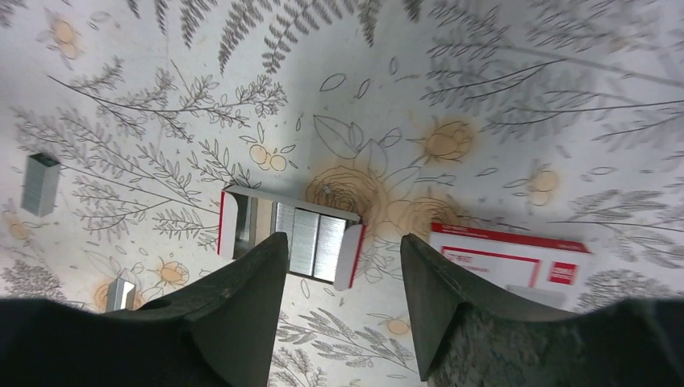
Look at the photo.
How deep is the small box @ [41, 175] relative to the fingertips, in the gripper's pointing direction? A rough figure will do. Spell it out.
forty-six millimetres
How far do I need to slide sideways to line up with the small box @ [41, 175]? A rough figure will do. Spell it out.
one hundred sixty-three millimetres left
